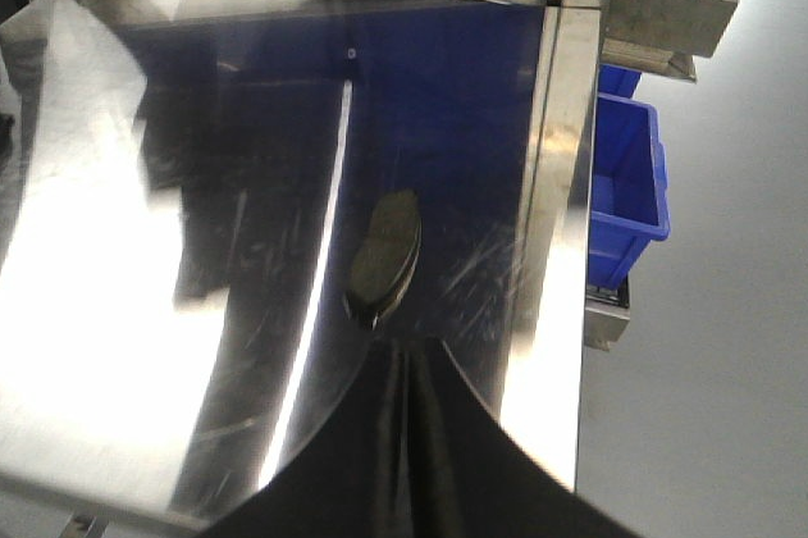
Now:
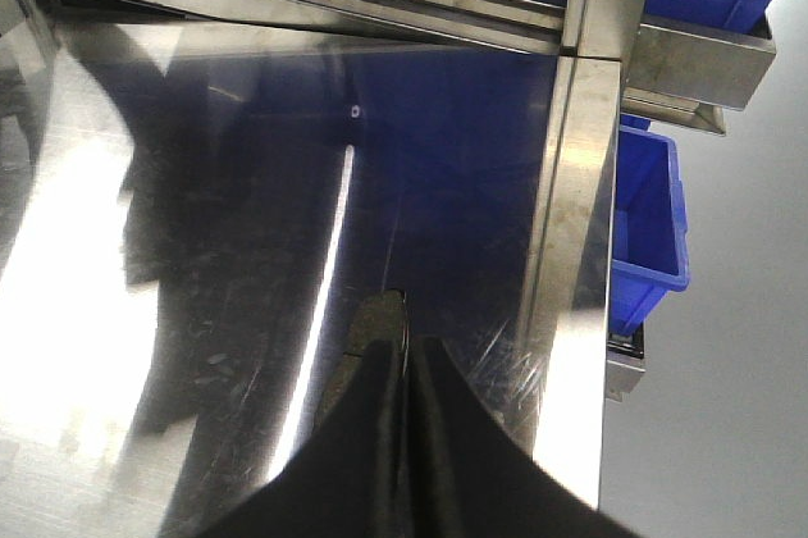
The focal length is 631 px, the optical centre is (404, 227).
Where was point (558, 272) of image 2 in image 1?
[552, 177]
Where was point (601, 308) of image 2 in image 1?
[584, 205]
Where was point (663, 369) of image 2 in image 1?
[648, 325]
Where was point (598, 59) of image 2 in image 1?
[580, 8]
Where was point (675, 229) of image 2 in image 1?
[656, 186]
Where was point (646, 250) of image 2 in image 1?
[629, 206]
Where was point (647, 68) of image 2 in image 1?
[625, 19]
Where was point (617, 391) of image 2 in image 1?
[605, 341]
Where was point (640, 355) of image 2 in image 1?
[625, 306]
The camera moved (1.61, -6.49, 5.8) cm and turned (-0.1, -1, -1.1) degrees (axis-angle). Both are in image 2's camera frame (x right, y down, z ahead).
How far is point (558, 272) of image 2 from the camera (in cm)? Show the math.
In image 1: (552, 177)
Lens distortion: small
Corrected for the turn = (552, 177) rotated by (0.1, 1, 1.1) degrees = (565, 179)
Disparity in y = 179 - 272 = -93 px
Pixels from centre = 179 - 227 = -48 px
Depth = (focal length * move down - pixels from centre * move ahead) / disparity = (631 * (-6.49) - (-48) * 5.8) / (-93) = (-4095.19 - (-278.4)) / (-93) = -3816.79 / (-93) = 41.0 cm
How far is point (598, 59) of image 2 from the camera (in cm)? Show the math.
In image 1: (580, 8)
Lens distortion: small
Corrected for the turn = (580, 8) rotated by (0.1, 1, 1.1) degrees = (596, 9)
Disparity in y = 9 - 59 = -50 px
Pixels from centre = 9 - 227 = -218 px
Depth = (focal length * move down - pixels from centre * move ahead) / disparity = (631 * (-6.49) - (-218) * 5.8) / (-50) = (-4095.19 - (-1264.4)) / (-50) = -2830.79 / (-50) = 56.6 cm
